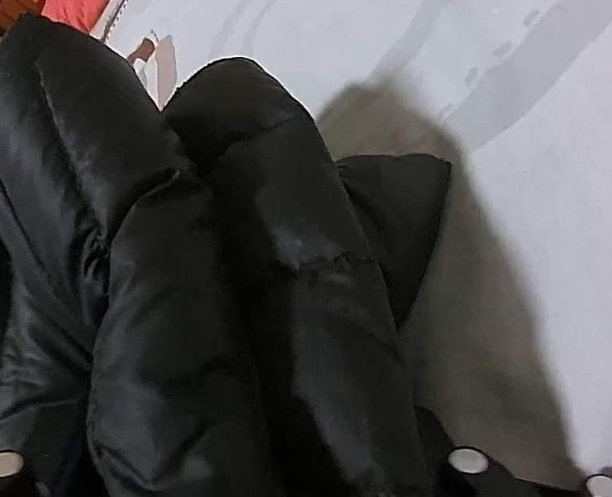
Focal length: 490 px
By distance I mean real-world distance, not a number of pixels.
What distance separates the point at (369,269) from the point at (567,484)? about 2.2in
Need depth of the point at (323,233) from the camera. about 3.6in
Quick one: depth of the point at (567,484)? about 2.8in
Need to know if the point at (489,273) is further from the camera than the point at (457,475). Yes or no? yes
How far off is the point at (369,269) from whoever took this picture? about 3.6in
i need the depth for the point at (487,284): about 3.9in
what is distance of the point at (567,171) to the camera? about 3.6in
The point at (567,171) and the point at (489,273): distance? about 1.1in
